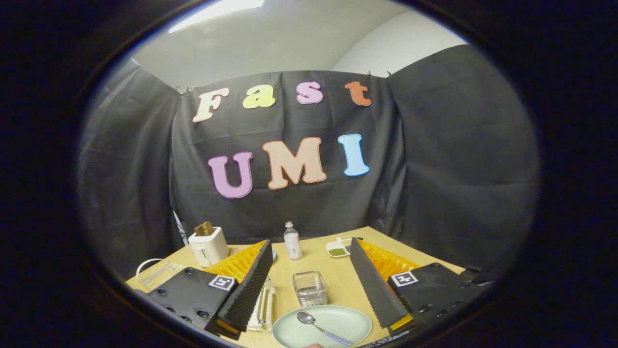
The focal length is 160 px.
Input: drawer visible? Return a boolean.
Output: false
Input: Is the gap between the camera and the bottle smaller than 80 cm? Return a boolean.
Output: true
